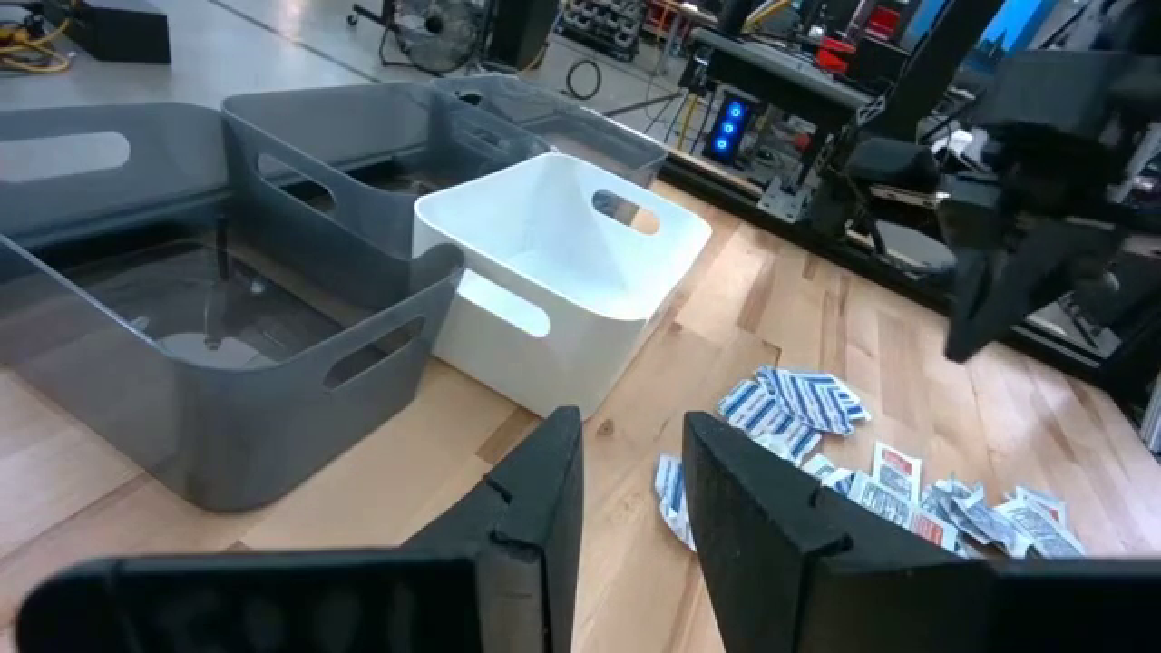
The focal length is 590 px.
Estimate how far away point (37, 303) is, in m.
0.22
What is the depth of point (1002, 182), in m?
0.28
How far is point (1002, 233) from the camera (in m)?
0.28
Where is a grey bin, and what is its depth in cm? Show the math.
Position in the image: (220, 327)
Opposite edges: (95, 430), (278, 144)
Size in pixels = √((278 - 95)² + (430 - 144)²) = 340 px
Actual size ≈ 17.9 cm
Depth = focal length · actual size / size in pixels = 590 · 17.9 / 340 = 31.1 cm
